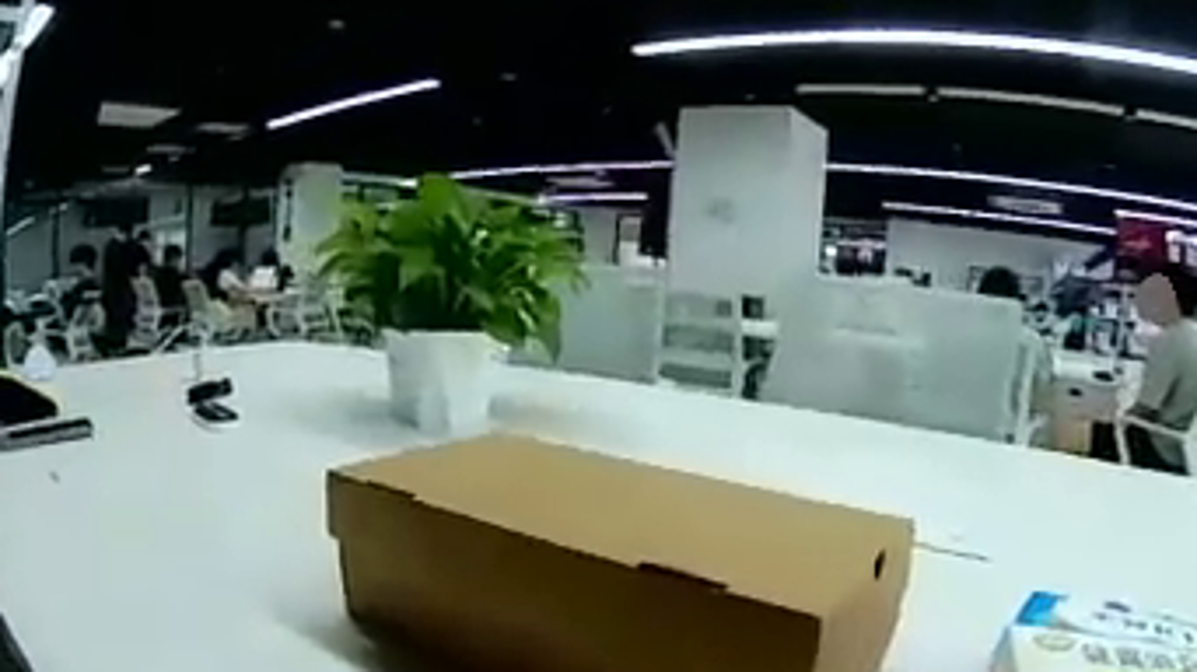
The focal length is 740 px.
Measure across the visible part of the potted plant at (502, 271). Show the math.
True size ≈ 28.0 cm
Edge pixels: (382, 333), (569, 237)
Apparent size = √((569 - 382)² + (333 - 237)²) = 210 px
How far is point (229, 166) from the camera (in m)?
4.820
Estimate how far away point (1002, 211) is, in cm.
480.8
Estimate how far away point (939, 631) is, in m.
0.456
